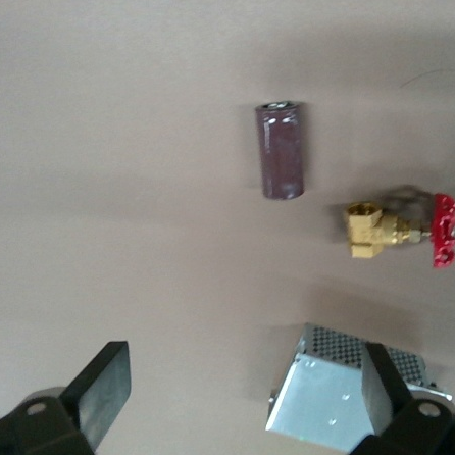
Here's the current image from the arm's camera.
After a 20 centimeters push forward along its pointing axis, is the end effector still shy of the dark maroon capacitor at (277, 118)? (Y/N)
N.
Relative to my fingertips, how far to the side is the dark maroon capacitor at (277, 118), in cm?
About 1.5 centimeters right.
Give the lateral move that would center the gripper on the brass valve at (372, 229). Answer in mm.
Best guess: 81 millimeters right.
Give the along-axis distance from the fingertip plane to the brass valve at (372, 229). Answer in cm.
That'd be 11.5 centimeters.
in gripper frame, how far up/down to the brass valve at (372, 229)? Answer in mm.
It's 43 millimeters up.
